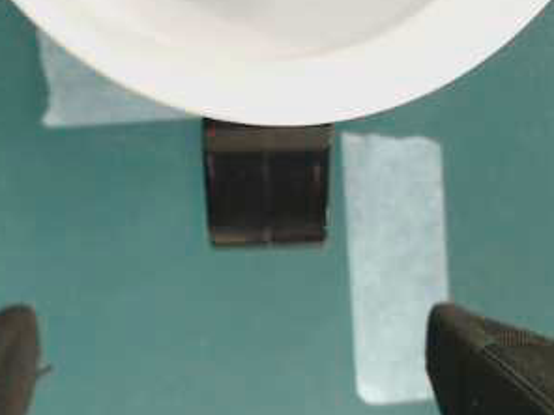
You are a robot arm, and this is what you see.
What's the range from the camera to the point at (x=261, y=341)?
A. 222 mm B. 157 mm
A.

Give the 3D distance separating the point at (x=347, y=255) and the point at (x=10, y=249).
A. 63 mm B. 19 mm C. 42 mm D. 28 mm
A.

distance camera the point at (x=259, y=212)
A. 97 mm B. 154 mm
B.

Between the point at (x=259, y=212) and the point at (x=152, y=195), what's the distance?
A. 70 mm B. 9 mm C. 36 mm D. 18 mm
A.

Find the real distance, not the image one, between the point at (x=261, y=341) and the point at (x=502, y=257).
A. 158 mm B. 86 mm C. 47 mm D. 288 mm
C.

